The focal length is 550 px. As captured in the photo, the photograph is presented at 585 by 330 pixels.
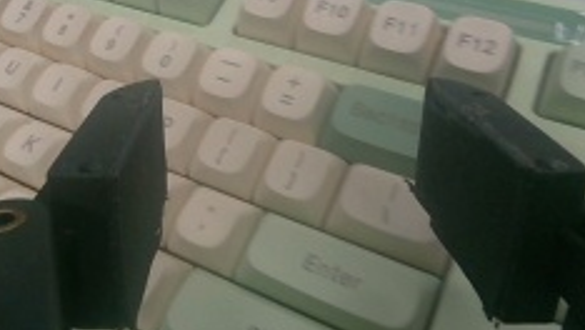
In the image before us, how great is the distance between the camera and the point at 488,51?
0.131 meters

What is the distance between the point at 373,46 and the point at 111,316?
0.093m

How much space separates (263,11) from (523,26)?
0.225 ft

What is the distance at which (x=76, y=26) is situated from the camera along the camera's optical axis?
15.7 cm

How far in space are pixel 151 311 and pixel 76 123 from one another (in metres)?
0.059

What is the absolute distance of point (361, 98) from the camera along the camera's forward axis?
132mm

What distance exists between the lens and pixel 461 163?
90 millimetres

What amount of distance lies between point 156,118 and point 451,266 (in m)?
0.070

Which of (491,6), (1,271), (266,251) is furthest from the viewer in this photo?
(491,6)

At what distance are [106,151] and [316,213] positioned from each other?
0.061 metres

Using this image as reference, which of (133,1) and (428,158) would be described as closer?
(428,158)

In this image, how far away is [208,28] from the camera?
159 mm

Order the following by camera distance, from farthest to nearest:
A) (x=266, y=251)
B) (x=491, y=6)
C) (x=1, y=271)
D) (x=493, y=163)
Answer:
(x=491, y=6) → (x=266, y=251) → (x=493, y=163) → (x=1, y=271)

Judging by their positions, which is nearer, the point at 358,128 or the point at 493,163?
the point at 493,163

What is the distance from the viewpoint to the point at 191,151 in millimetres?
137

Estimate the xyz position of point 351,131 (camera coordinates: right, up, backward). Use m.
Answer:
(0.014, 0.008, -0.129)

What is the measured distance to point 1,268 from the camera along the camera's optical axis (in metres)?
0.061

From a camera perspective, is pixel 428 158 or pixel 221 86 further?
pixel 221 86

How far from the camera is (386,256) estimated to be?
12.2 cm

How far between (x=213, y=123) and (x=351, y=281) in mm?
52

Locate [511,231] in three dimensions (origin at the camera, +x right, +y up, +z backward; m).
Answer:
(0.030, -0.009, -0.079)

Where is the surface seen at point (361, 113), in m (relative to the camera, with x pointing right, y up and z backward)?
(0.016, 0.012, -0.131)

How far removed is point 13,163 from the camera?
14.0cm
